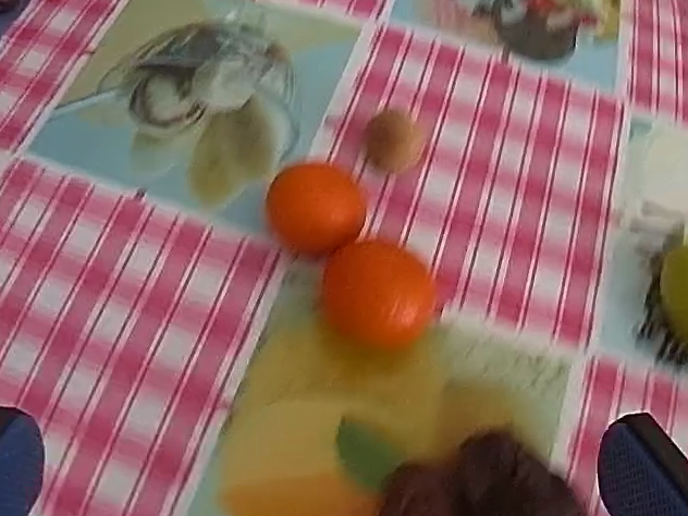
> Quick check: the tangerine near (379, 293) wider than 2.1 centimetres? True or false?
True
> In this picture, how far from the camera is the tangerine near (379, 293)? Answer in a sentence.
The camera is separated from the tangerine near (379, 293) by 21.6 centimetres.
